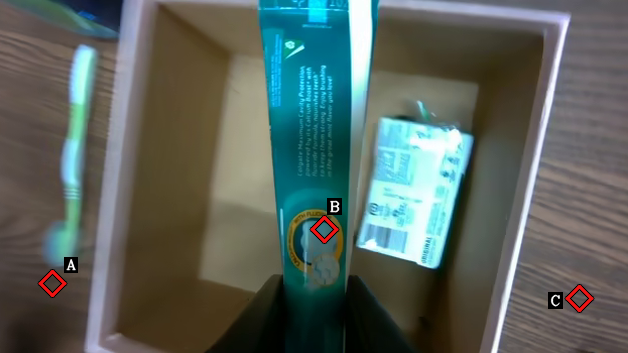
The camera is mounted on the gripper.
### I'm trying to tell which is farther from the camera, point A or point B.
Point A, it's more distant.

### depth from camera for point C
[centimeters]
It's 21.3 cm away.

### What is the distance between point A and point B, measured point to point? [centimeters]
They're about 33.4 cm apart.

